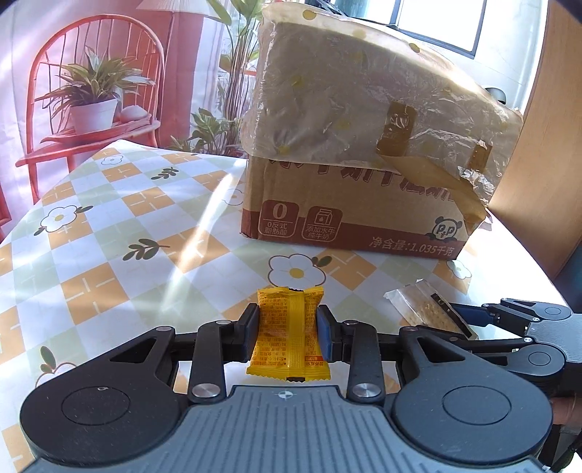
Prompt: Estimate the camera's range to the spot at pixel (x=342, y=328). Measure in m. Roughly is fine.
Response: 0.11

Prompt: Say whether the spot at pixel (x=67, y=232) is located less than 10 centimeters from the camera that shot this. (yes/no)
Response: no

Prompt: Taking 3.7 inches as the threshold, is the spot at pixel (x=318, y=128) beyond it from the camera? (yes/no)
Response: yes

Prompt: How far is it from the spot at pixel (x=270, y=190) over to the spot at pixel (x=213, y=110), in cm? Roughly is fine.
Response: 75

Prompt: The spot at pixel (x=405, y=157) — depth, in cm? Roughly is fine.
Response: 21

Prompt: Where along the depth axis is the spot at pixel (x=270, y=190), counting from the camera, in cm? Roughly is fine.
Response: 24

